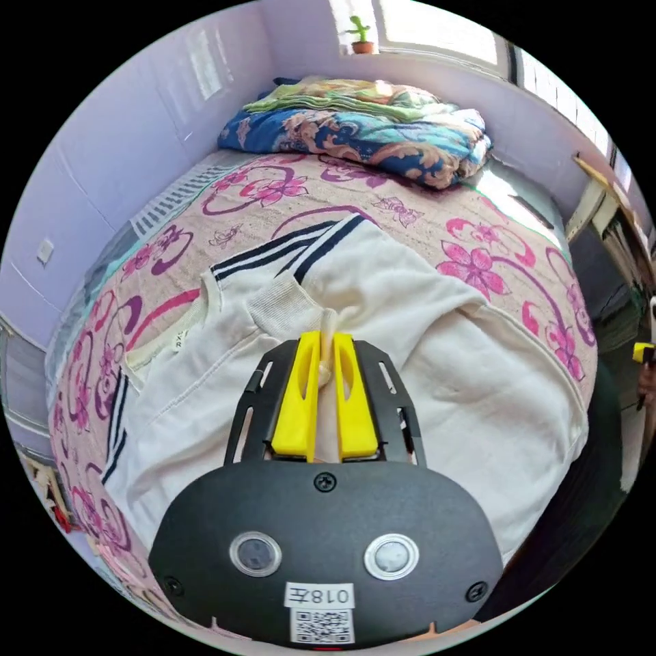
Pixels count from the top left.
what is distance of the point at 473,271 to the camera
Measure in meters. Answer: 0.225 metres.
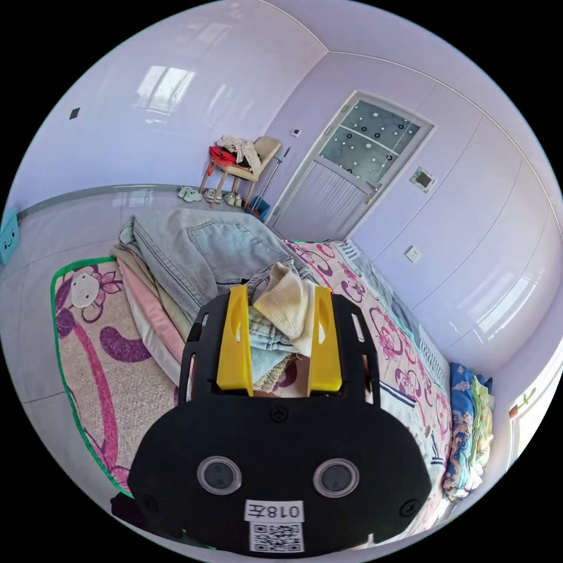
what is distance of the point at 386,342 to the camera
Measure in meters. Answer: 0.573 metres.
